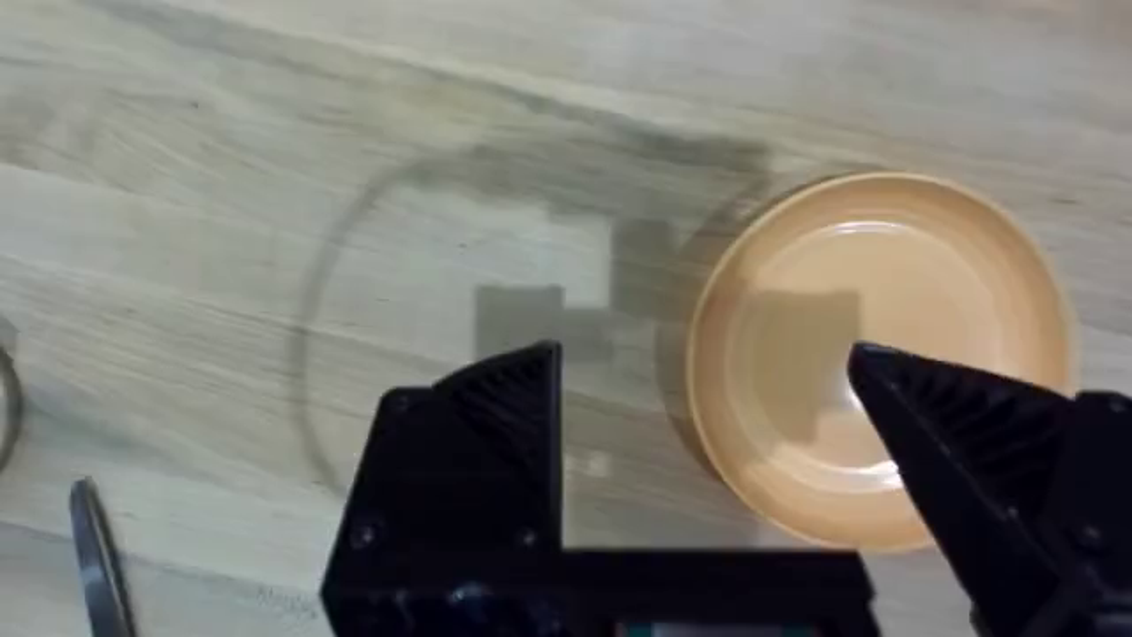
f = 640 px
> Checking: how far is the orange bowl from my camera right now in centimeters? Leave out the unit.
31.2
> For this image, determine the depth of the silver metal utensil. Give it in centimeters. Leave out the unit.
33.4
